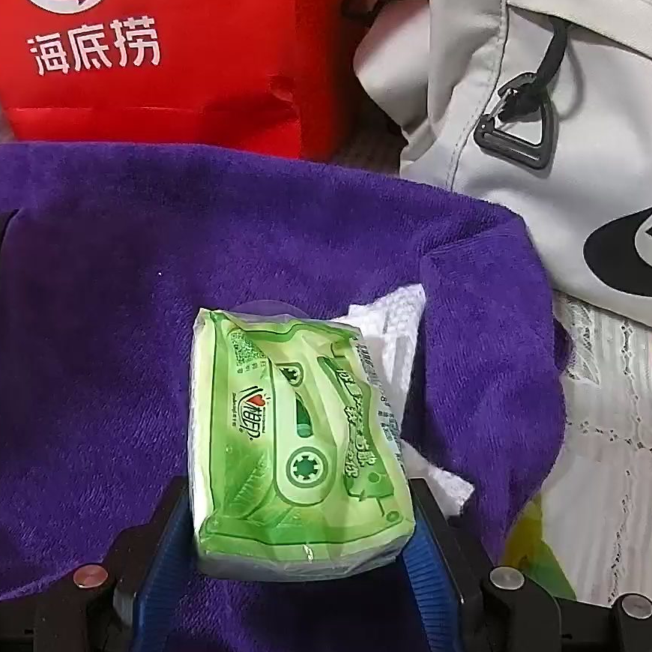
Compared to 8 cm, is the green tissue pack wider? Write 1 for yes and 0 for no.
0
depth check: the green tissue pack vs the grey Nike pouch, which is farther
Between the green tissue pack and the grey Nike pouch, the object deeper in the scene is the grey Nike pouch.
how far apart the grey Nike pouch seen at (483, 61) and the green tissue pack seen at (299, 491)
In centimetres, please. No need to be exact.
The Euclidean distance from the grey Nike pouch seen at (483, 61) to the green tissue pack seen at (299, 491) measures 18 cm.
